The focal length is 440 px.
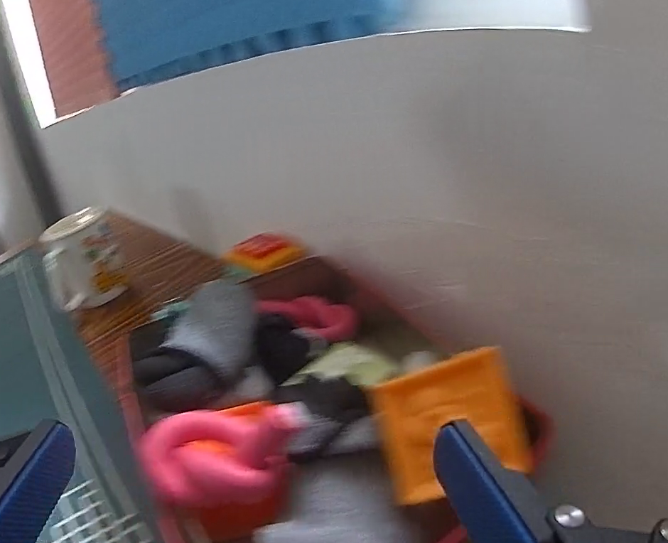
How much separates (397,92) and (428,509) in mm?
227

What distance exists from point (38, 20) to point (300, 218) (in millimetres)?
1008

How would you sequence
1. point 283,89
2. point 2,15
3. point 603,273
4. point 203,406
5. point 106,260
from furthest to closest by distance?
point 2,15 → point 106,260 → point 283,89 → point 203,406 → point 603,273

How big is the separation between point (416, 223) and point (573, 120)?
0.134m

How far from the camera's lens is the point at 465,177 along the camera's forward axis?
0.247m

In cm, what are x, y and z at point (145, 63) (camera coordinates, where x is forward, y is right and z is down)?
(53.5, -25.6, -30.5)

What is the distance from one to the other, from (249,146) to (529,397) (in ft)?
1.037

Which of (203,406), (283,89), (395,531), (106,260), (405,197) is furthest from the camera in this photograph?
(106,260)

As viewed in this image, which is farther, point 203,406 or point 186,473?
point 203,406

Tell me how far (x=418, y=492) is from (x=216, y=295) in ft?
0.634

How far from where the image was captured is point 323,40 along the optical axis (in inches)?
12.27

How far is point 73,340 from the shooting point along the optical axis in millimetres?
417

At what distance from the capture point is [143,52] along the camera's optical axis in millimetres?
522

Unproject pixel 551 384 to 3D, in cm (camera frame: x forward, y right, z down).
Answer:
(25.6, 14.6, 7.0)

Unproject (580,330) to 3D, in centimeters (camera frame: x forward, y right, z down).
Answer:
(22.6, 14.7, 3.1)

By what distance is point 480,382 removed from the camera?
170 millimetres

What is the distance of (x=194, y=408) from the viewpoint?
9.25 inches

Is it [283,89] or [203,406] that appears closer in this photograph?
[203,406]

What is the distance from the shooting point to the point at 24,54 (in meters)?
0.937

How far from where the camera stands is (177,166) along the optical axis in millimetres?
521

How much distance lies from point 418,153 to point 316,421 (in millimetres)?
169

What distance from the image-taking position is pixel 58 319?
1.521 ft

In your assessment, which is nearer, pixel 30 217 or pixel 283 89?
pixel 283 89
